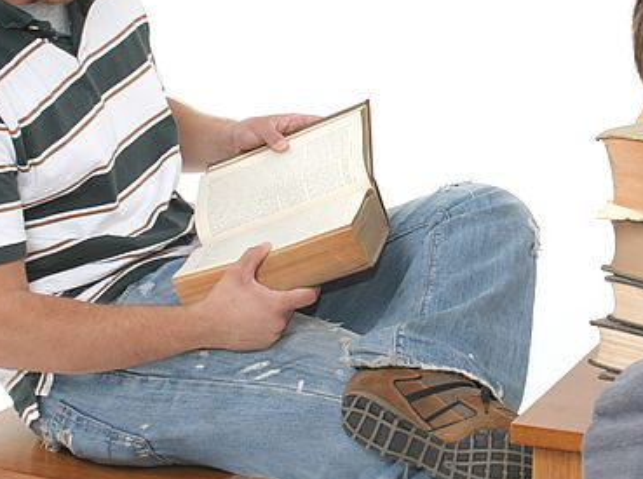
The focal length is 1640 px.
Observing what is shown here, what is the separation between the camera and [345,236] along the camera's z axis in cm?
189

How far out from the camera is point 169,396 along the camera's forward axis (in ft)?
6.63

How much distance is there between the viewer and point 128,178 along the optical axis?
2.25 m

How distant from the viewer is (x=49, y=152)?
2.10m

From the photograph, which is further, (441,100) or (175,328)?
(441,100)

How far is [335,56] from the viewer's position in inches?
163

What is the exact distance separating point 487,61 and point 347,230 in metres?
2.27

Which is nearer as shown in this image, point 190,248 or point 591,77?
point 190,248

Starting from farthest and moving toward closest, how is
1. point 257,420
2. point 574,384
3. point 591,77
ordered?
1. point 591,77
2. point 257,420
3. point 574,384

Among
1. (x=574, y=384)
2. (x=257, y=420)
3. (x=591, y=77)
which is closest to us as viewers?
(x=574, y=384)

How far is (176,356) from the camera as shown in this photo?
206 centimetres

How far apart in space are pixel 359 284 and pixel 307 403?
38 centimetres

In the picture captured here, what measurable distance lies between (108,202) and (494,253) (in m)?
0.52

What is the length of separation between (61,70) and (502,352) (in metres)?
0.68

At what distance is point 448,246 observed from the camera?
2158mm

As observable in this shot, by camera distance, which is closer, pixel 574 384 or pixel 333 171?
pixel 574 384

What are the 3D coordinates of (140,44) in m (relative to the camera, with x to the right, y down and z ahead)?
(-0.26, -0.28, 2.33)

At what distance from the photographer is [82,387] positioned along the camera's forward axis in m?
2.08

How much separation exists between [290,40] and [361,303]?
78.5 inches

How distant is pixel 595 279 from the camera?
391 cm

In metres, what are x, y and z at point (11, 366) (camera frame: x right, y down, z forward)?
(-0.37, 0.15, 2.00)

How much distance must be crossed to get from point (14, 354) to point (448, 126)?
88.5 inches

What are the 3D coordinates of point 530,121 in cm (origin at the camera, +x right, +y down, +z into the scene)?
(52, -29, 404)
